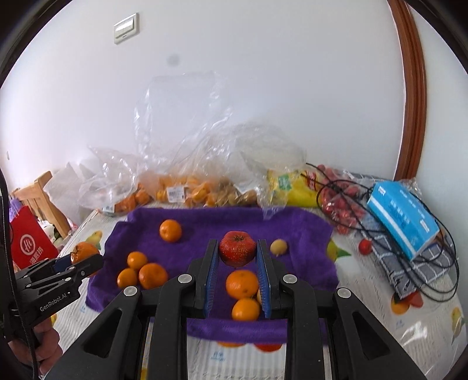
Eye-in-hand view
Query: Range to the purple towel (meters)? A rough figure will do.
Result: 0.26
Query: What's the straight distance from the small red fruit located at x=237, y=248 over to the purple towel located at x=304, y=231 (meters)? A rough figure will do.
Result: 0.18
